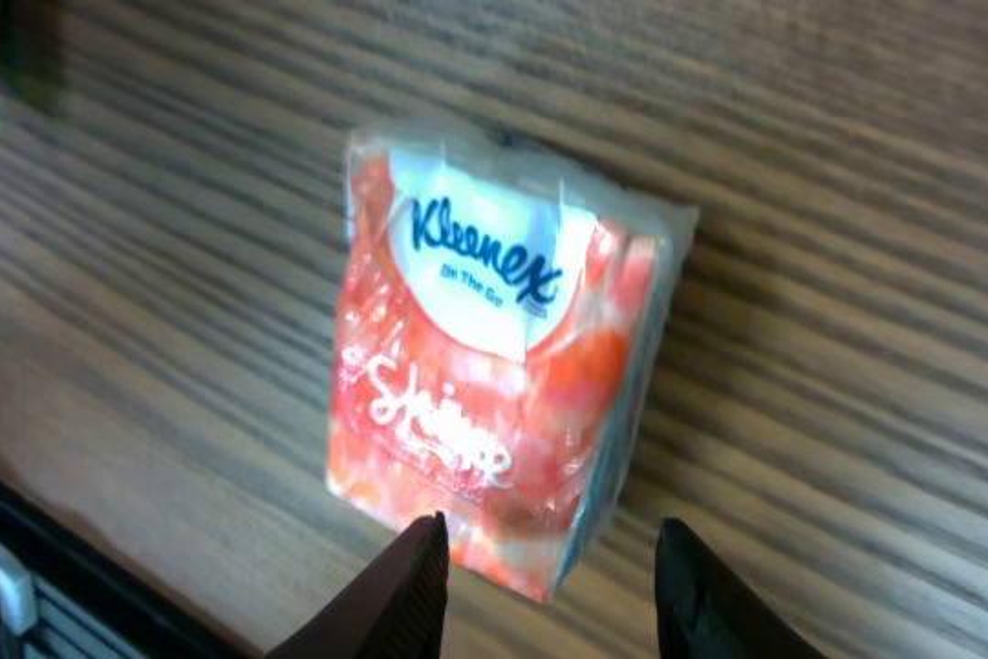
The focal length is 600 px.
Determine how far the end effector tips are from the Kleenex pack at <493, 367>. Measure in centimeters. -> 3.0
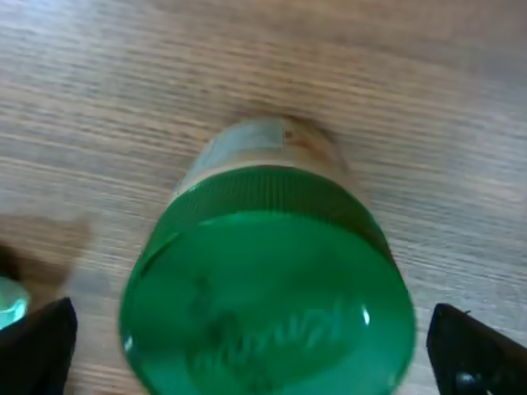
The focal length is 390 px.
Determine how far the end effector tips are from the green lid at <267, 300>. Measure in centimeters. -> 2.5
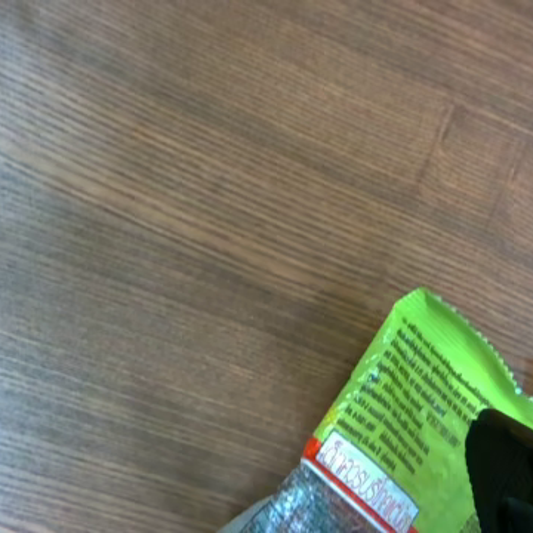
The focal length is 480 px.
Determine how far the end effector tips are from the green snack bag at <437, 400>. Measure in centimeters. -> 11.3
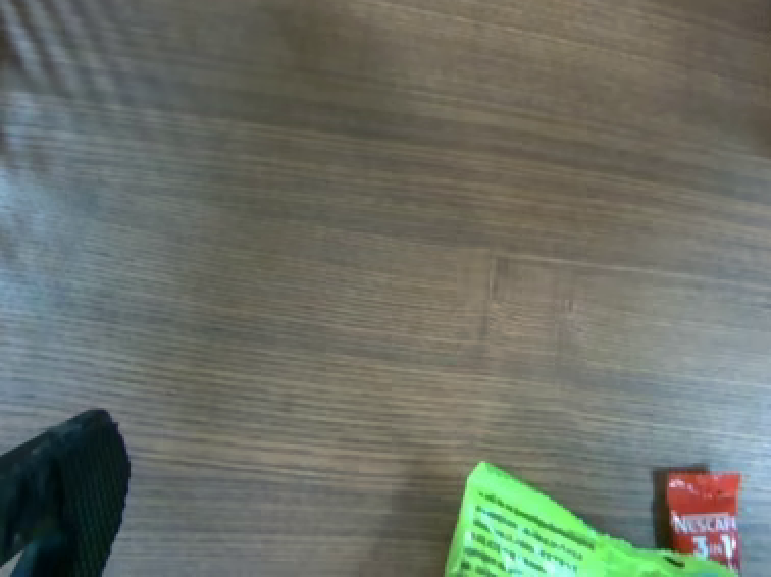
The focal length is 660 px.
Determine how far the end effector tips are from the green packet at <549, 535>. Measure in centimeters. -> 17.8
